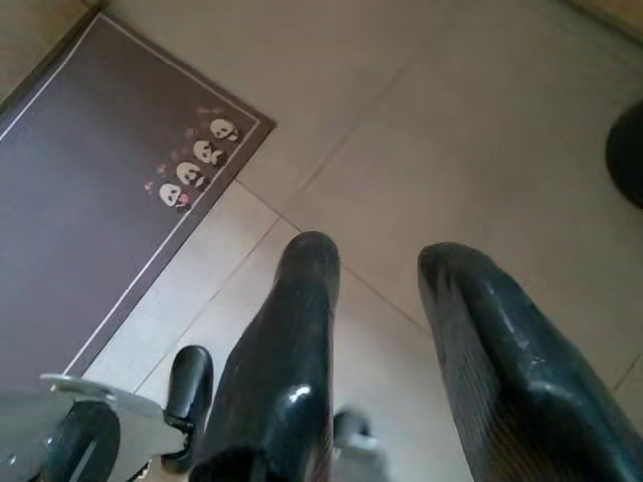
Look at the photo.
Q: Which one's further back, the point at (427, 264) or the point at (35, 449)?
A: The point at (35, 449).
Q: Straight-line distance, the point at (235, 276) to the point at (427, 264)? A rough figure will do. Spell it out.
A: Sixty-two centimetres.
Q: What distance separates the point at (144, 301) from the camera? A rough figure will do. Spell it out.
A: Sixty-eight centimetres.
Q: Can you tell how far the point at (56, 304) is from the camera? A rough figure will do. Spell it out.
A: Sixty-nine centimetres.
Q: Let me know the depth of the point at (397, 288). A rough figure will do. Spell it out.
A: Sixty-seven centimetres.
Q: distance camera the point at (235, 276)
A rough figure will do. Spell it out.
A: Sixty-eight centimetres.
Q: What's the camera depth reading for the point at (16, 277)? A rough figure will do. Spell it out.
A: Seventy centimetres.
